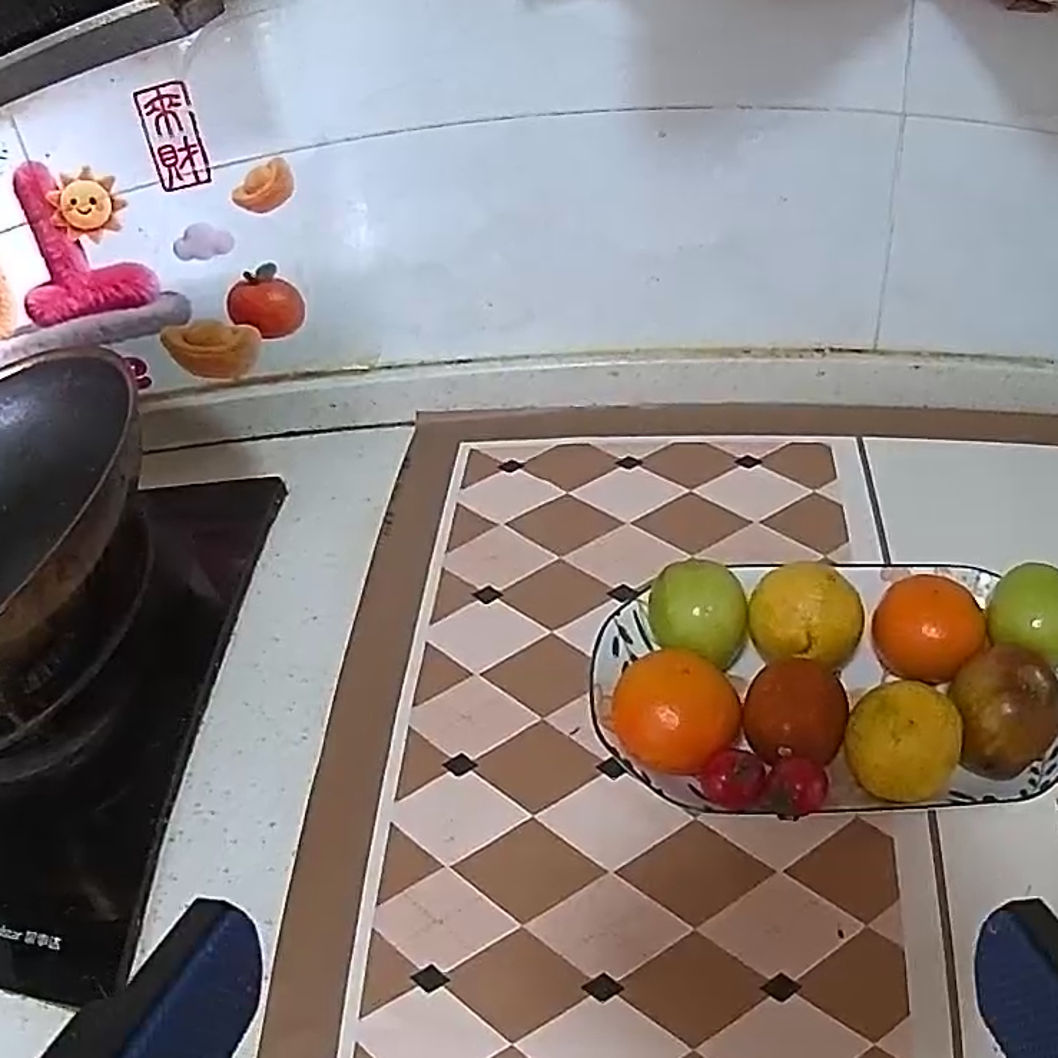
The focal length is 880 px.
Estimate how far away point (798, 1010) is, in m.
0.378
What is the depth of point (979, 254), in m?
0.527
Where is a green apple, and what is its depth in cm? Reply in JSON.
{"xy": [697, 610], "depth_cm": 45.3}
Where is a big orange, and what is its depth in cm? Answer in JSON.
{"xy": [675, 713], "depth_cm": 41.2}
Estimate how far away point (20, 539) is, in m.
0.516
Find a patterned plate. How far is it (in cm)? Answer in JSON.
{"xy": [977, 584], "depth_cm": 48.9}
